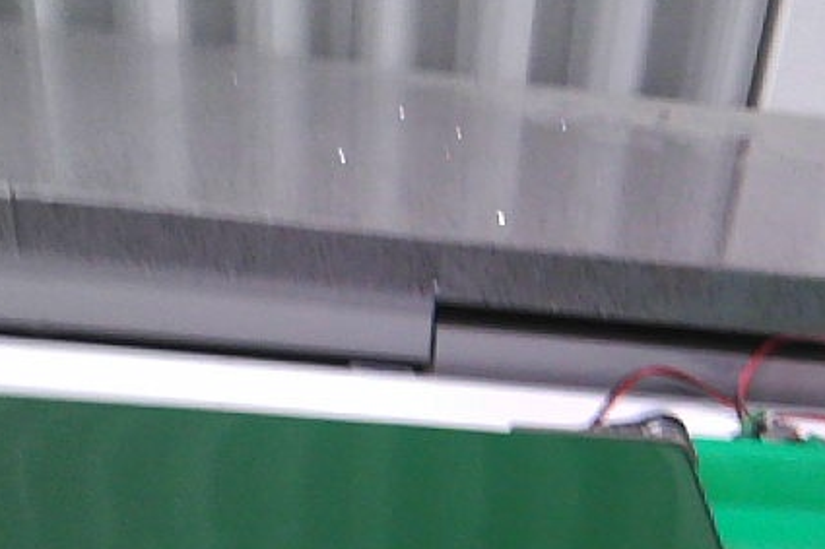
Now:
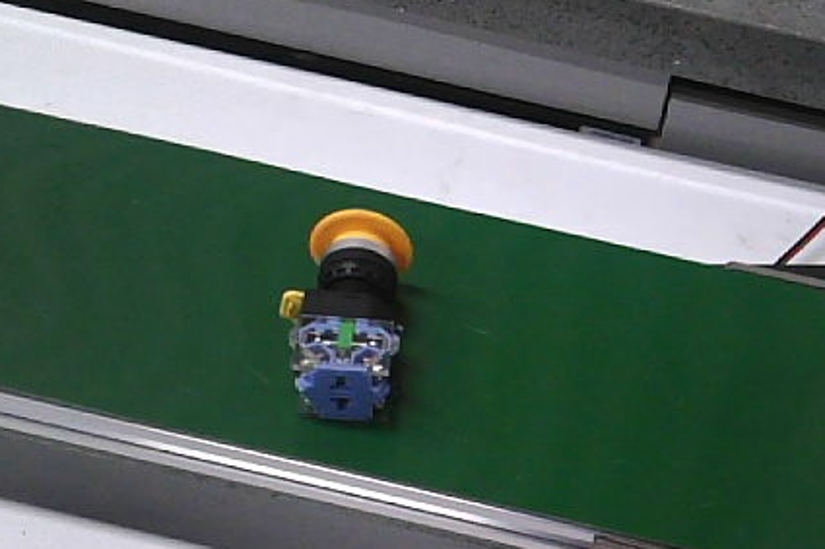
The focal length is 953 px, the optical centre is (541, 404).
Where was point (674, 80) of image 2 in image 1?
[438, 309]
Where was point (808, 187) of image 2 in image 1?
[583, 389]
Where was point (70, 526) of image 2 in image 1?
out of view
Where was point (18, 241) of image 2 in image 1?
out of view
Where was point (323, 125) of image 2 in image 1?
[66, 387]
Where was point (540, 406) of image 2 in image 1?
out of view
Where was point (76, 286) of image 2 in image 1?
out of view
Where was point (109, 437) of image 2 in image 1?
out of view
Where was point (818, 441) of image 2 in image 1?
out of view
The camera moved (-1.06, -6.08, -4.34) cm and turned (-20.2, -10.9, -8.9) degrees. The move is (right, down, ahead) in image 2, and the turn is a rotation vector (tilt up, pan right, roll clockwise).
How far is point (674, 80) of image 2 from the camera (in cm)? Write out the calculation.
Same point in image 1: (438, 309)
Lens distortion: small
With the camera's turn undone = (438, 309) rotated by (20.2, 10.9, 8.9) degrees = (666, -60)
Disparity in y = -60 - 80 = -140 px
Pixels from centre = -60 - 404 = -464 px
Depth = (focal length * move down - pixels from centre * move ahead) / disparity = (953 * (-6.08) - (-464) * (-4.34)) / (-140) = (-5794.24 - 2013.76) / (-140) = -7808 / (-140) = 55.8 cm
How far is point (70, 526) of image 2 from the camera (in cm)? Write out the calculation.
Same point in image 1: out of view, so can't triangulate
Depth by eye: about 36.6 cm
